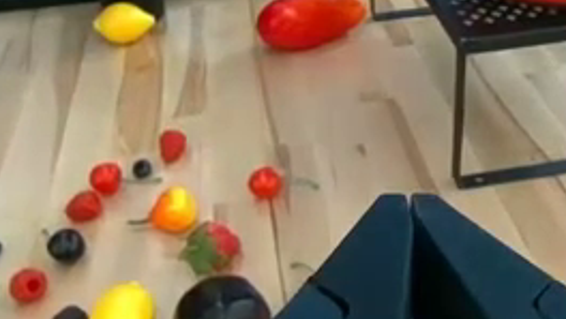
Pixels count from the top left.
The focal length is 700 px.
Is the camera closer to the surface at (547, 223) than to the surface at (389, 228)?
No
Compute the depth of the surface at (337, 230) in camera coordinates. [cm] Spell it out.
Fifty-two centimetres
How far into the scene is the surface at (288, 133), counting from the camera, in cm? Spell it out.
Sixty-two centimetres
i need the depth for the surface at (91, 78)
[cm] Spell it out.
Seventy-three centimetres
